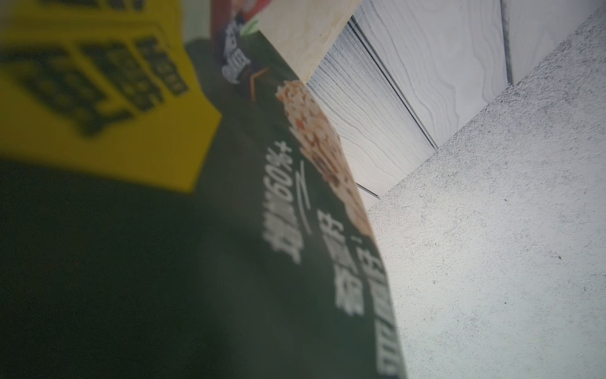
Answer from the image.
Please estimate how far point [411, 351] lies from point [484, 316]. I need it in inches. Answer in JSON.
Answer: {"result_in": 6.9}
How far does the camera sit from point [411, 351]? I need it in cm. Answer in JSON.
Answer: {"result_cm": 48.9}
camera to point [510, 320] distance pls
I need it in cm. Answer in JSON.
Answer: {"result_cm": 38.5}
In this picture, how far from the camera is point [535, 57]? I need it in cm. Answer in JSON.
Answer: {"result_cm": 31.2}
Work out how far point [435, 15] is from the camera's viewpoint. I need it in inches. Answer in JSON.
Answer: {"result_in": 12.3}
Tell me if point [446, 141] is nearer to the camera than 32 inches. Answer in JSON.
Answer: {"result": true}
